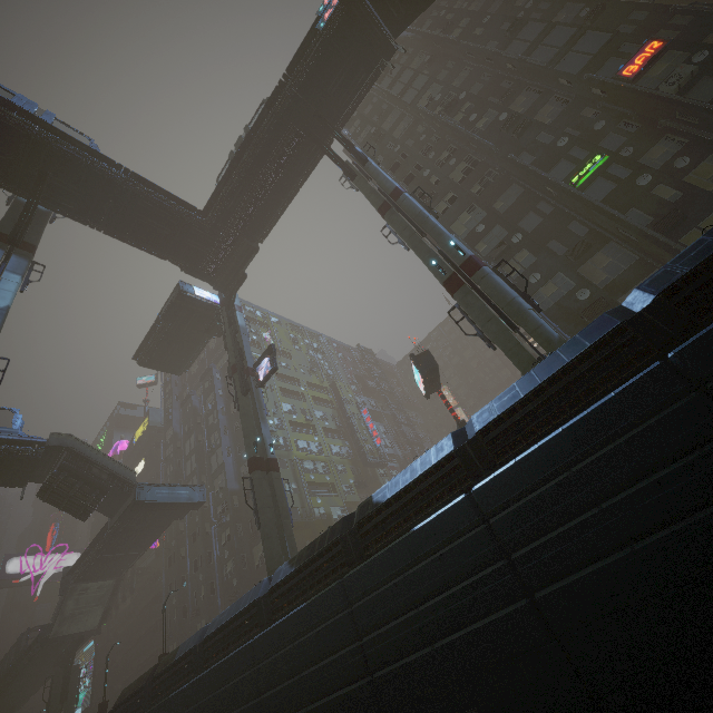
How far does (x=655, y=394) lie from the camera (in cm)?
823

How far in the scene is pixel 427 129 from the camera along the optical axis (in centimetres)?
3441

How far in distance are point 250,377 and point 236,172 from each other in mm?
16923

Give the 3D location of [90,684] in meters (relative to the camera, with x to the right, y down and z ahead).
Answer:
(-36.47, 45.04, 48.94)

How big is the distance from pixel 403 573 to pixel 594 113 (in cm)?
2948

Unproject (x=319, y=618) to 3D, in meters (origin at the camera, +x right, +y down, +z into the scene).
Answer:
(-1.36, 9.54, 12.97)

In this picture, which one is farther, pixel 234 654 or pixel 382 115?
pixel 382 115

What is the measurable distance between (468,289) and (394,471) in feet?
147

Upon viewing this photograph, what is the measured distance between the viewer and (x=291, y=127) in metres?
27.7

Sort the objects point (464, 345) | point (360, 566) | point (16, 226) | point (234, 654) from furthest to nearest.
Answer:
point (464, 345) > point (16, 226) > point (234, 654) > point (360, 566)

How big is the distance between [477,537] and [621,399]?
5.24 m

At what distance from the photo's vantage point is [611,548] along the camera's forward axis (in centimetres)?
805

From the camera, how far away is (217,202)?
30.4m

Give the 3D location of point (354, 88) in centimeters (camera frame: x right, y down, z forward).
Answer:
(-13, -2086, 2775)

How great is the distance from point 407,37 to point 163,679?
5998 centimetres

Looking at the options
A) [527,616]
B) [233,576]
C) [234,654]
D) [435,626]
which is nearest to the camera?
[527,616]

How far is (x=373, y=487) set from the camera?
52.7m

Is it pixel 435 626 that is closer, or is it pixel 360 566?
pixel 435 626

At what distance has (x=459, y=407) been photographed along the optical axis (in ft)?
240

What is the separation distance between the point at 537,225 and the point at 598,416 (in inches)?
749

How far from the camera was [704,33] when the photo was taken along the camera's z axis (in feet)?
65.9

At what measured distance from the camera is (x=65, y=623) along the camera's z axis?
37.8 m

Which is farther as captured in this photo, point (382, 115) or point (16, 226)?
point (382, 115)
